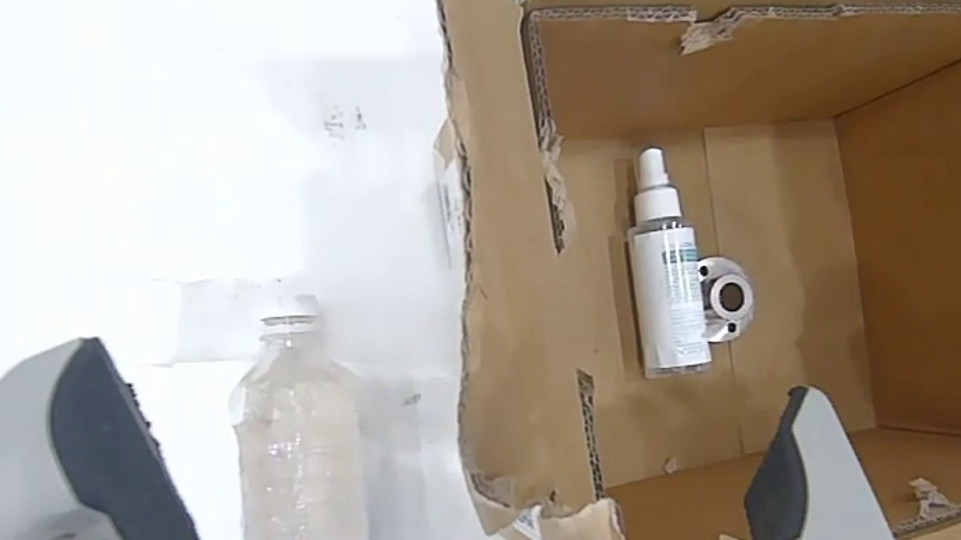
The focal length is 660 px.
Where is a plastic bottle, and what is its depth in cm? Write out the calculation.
Location: (306, 535)
Endpoints: (241, 487), (362, 479)
Apparent size = √((362 - 241)² + (487 - 479)²) = 121 px
Actual size ≈ 6.3 cm
Depth = focal length · actual size / apparent size = 660 · 6.3 / 121 = 34.4 cm
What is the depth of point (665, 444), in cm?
42.6
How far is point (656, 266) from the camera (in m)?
0.394
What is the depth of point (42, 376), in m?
0.093
